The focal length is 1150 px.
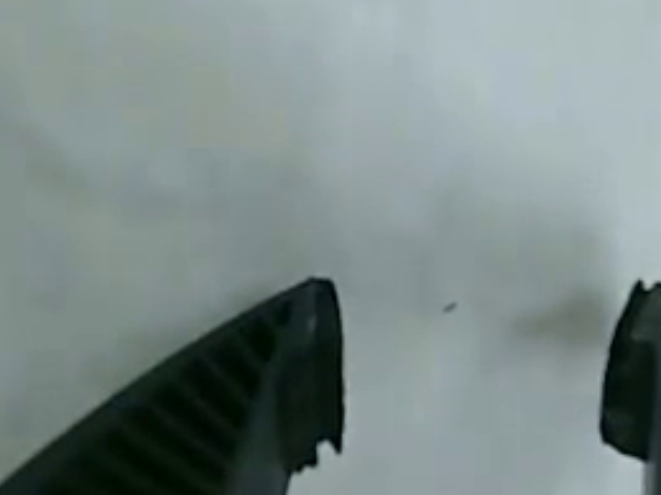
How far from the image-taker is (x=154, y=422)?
102mm

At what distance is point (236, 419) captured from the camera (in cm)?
10.5

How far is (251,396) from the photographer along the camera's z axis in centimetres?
10.8

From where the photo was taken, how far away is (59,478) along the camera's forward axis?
95 mm

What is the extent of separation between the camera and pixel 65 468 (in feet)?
0.315
